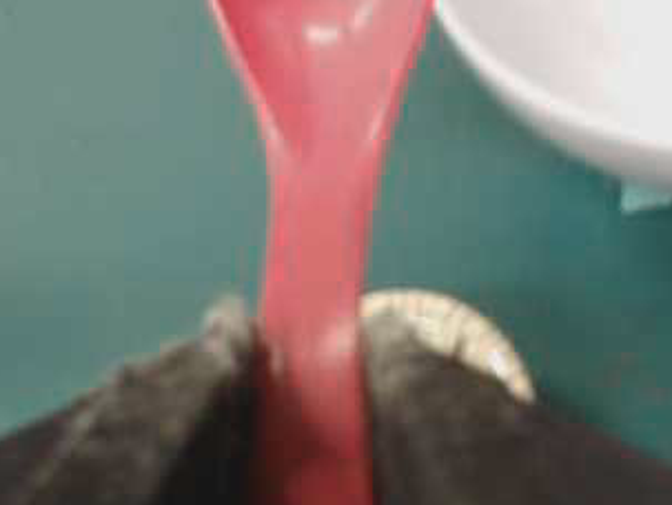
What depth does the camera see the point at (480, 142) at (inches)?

15.2 in

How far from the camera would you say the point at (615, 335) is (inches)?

13.5 in

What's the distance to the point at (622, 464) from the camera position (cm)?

10.3 cm

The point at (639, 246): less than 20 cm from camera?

No

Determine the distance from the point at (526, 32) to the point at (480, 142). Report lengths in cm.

3.4 cm

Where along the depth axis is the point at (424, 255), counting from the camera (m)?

0.367 m

